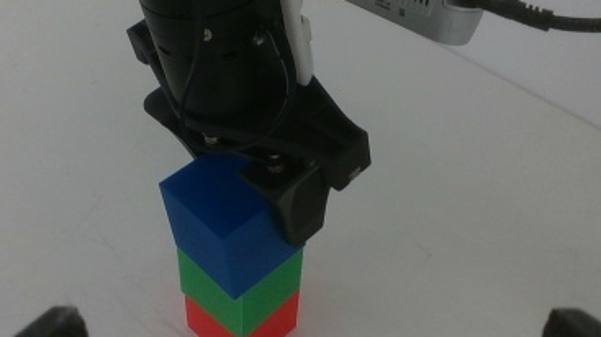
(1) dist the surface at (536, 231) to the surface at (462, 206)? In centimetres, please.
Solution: 5.6
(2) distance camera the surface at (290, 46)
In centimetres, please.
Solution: 29.6
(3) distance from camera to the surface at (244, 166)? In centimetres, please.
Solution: 34.1
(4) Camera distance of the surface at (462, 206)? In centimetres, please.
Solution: 57.3
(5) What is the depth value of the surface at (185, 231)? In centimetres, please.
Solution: 37.8
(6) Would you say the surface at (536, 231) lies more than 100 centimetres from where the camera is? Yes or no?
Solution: No
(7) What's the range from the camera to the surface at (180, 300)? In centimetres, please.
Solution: 49.5
